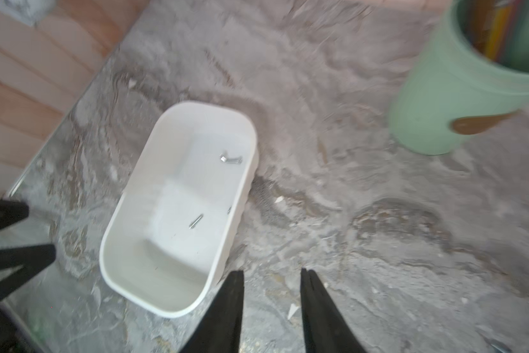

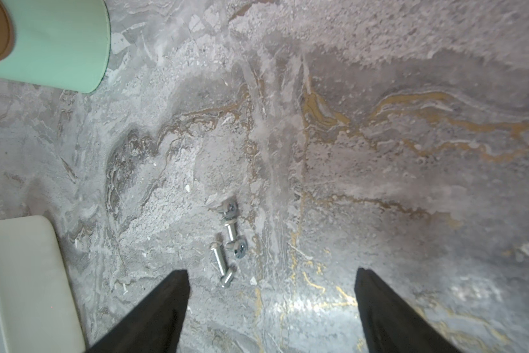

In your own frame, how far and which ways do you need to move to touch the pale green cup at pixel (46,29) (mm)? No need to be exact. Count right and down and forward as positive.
[-199, -99, 148]

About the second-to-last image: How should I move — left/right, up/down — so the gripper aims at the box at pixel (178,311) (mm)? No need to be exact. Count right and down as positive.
[-106, 159]

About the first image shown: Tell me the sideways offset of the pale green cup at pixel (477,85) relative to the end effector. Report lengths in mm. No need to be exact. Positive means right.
179

